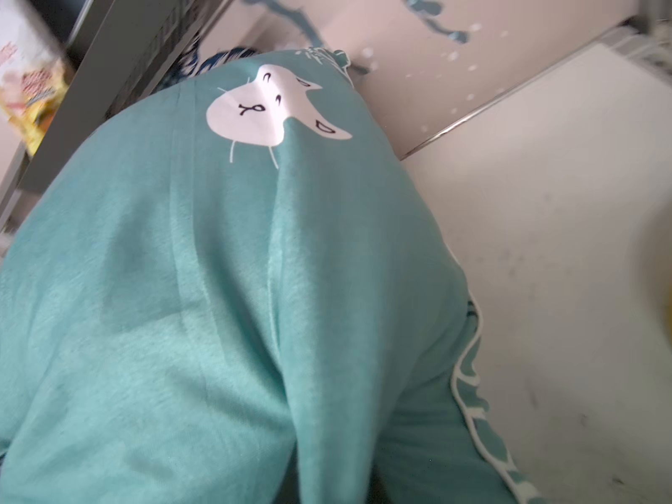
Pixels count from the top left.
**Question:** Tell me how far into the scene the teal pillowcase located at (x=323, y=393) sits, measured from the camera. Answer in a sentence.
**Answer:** The teal pillowcase located at (x=323, y=393) sits 7.9 centimetres from the camera.

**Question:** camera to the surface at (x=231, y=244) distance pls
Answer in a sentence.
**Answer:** Along the camera's viewing axis, the surface at (x=231, y=244) is 11.1 centimetres out.

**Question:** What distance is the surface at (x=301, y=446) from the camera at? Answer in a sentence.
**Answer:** By my estimate, the surface at (x=301, y=446) is 7.0 centimetres from the camera.

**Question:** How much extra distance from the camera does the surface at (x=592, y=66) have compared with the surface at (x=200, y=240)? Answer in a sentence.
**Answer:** The range offset of the surface at (x=592, y=66) beyond the surface at (x=200, y=240) is 25.1 centimetres.

